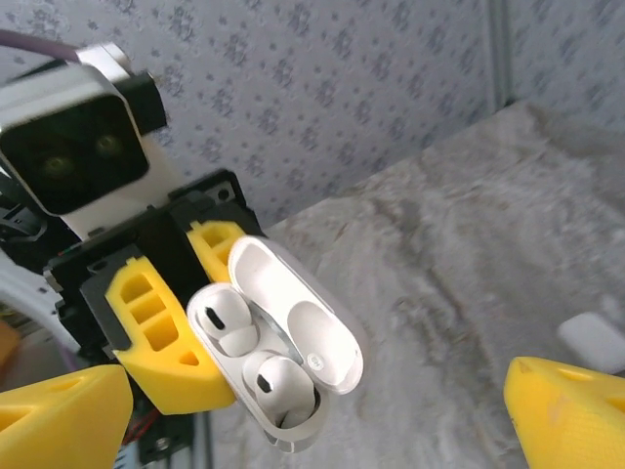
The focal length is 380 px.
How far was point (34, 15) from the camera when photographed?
522 millimetres

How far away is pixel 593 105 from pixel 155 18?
707 millimetres

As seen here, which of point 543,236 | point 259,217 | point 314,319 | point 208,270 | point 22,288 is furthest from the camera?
point 259,217

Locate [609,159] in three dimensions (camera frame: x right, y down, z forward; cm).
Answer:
(42.4, -10.7, 54.2)

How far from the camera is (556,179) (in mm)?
550

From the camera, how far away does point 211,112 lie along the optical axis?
655 millimetres

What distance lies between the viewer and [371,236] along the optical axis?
0.604m

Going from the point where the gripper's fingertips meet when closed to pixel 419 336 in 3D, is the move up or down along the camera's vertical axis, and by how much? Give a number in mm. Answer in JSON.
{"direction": "down", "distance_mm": 84}

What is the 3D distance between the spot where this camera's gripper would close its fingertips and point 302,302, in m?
0.026

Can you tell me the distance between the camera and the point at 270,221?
80.1 centimetres

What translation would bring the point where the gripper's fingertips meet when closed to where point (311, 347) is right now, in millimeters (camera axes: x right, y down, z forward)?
(-2, -2, 19)

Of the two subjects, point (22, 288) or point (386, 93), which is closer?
point (22, 288)

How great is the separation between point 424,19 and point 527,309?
537 millimetres

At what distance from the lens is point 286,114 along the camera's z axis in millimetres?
696

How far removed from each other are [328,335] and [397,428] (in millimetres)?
321

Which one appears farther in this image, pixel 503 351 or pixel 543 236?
pixel 543 236

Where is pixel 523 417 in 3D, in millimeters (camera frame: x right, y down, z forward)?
(48, 43, 87)

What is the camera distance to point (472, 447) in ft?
1.117

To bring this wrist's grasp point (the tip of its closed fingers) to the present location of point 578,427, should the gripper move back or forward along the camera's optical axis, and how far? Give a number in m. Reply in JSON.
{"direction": "back", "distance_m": 0.024}

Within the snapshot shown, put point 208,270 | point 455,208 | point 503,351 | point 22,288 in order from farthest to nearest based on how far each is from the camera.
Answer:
point 455,208 > point 503,351 > point 22,288 > point 208,270

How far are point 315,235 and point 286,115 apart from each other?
0.229m

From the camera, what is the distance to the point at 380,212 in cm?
64.1

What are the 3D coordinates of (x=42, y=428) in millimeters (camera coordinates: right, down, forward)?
(-47, 34, 65)

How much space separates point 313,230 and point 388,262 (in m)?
0.169

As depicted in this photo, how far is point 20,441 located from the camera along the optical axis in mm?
61

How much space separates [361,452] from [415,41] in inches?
26.33

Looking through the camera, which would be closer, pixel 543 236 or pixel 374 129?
pixel 543 236
